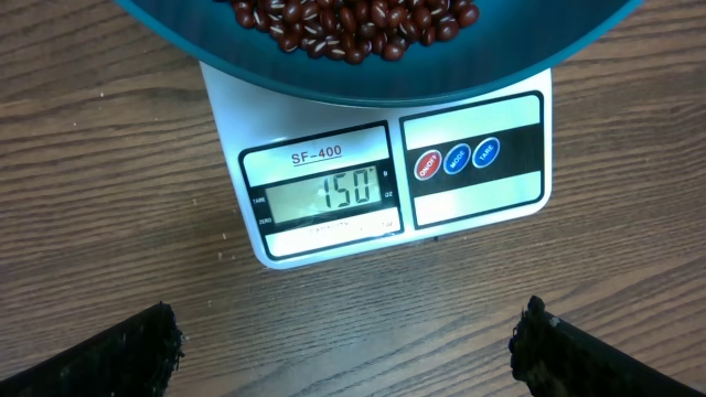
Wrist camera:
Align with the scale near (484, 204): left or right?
Right
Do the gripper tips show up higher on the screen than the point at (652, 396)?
Yes
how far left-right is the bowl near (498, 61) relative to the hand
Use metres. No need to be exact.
Right: 0.04 metres
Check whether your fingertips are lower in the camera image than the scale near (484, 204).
Yes
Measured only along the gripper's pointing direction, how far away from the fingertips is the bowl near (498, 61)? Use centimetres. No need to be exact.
3 centimetres
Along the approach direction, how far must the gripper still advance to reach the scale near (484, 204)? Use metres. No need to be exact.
0.09 metres
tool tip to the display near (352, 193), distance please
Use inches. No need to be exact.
3 inches
